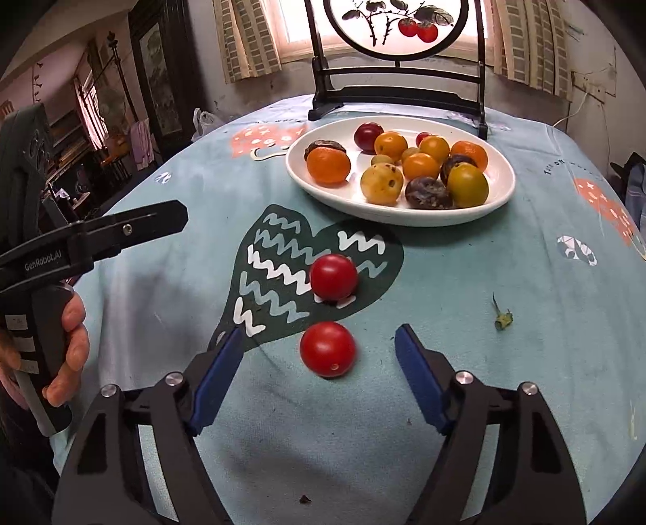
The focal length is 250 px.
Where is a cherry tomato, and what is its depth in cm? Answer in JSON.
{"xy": [333, 274], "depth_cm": 15.1}
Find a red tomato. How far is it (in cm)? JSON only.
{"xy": [328, 350], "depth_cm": 11.7}
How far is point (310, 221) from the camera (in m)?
0.220
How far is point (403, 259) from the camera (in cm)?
17.6
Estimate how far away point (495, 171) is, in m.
0.214
